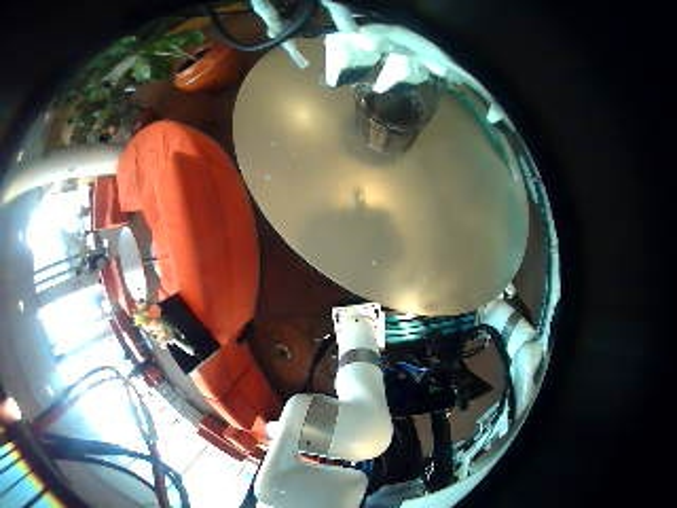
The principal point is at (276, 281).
the round table at pixel [371, 202] range from camera	0.24 m.
farther one between pixel [396, 183] and pixel [257, 225]	Pixel [257, 225].
camera distance pixel [254, 379] minus the armchair at pixel [191, 212]	0.86 m.
